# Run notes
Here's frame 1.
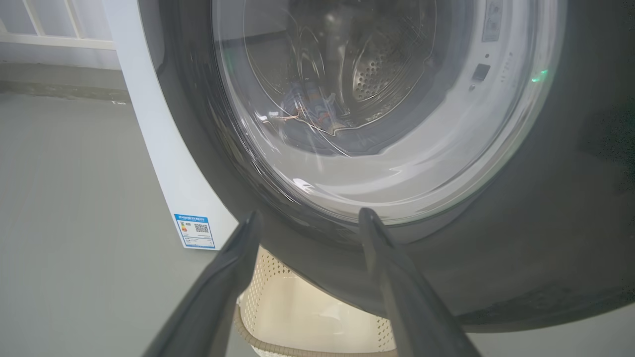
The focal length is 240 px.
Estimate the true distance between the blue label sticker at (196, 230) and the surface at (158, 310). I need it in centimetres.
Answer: 16.0
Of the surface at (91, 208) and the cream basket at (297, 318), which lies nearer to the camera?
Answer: cream basket at (297, 318)
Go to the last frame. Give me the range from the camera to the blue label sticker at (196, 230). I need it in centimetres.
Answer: 50.5
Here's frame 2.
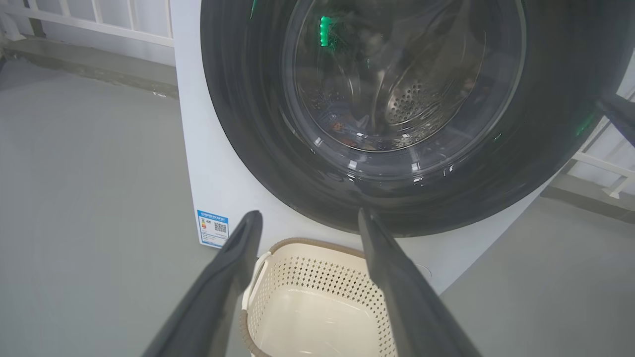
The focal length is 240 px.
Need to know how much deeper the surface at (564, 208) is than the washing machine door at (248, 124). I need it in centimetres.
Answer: 70.6
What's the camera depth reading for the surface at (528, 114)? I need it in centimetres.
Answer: 27.7
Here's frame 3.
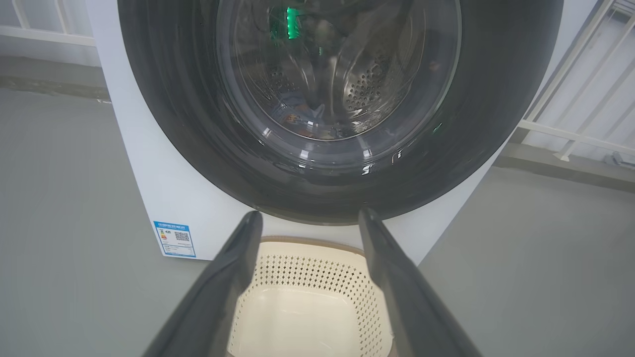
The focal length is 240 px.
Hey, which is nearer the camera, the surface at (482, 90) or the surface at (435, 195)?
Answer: surface at (482, 90)
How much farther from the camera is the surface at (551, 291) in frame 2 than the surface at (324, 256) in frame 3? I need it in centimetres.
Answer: 15.8
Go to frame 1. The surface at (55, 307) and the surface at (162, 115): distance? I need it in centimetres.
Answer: 44.0
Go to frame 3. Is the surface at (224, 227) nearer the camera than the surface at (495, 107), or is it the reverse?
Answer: surface at (495, 107)
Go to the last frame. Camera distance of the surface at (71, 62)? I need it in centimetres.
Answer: 96.7
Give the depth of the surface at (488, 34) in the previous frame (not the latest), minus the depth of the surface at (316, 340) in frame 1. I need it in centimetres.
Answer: -18.2
